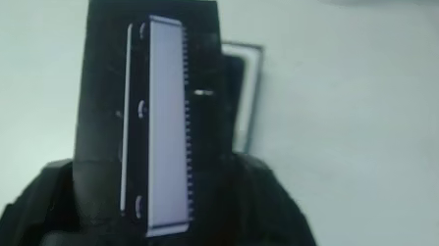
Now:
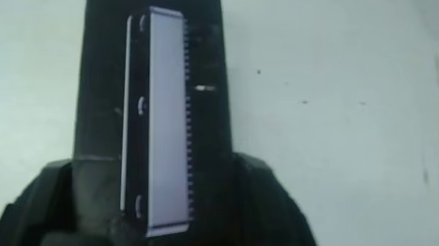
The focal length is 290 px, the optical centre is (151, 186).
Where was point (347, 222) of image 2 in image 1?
[375, 178]
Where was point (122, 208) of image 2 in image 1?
moved
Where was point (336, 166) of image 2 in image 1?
[365, 134]
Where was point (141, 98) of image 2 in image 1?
moved
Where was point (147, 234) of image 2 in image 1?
moved
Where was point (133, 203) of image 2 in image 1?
moved
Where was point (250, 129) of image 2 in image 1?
[292, 104]
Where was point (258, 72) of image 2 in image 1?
[300, 66]
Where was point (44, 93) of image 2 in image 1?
hidden
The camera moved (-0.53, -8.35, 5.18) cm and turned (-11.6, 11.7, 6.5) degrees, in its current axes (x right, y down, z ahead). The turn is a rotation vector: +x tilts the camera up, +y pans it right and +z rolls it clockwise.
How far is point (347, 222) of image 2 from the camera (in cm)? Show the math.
In image 1: (375, 178)
Lens distortion: small
With the camera's turn undone = (375, 178) rotated by (11.6, -11.7, -6.5) degrees = (293, 102)
Parallax in y = 102 − 222 = -120 px
Pixels from centre = 102 − 186 = -84 px
Depth = (focal length × move down − pixels from centre × move ahead) / parallax = (290 × (-8.35) − (-84) × 5.18) / (-120) = (-2421.5 − (-435.12)) / (-120) = -1986.38 / (-120) = 16.6 cm
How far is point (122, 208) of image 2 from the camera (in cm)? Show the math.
In image 1: it moved, so can't triangulate
Depth by eye ≈ 9.2 cm
